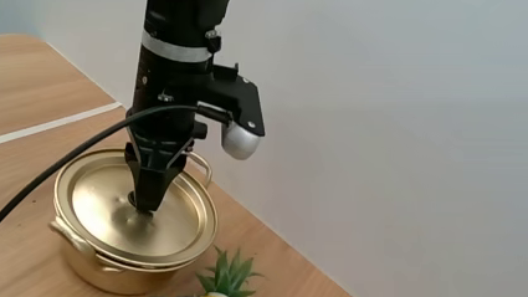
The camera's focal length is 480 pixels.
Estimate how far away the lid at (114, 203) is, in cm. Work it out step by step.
Actual span ≈ 16.7 cm
Edge pixels: (56, 183), (213, 239)
Span in the image = √((213 - 56)² + (239 - 183)²) = 167 px
Distance from the camera = focal length × actual span / span in the image = 480 × 16.7 / 167 = 48.0 cm
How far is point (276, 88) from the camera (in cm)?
59.2
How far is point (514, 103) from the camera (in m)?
0.455
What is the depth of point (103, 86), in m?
0.762
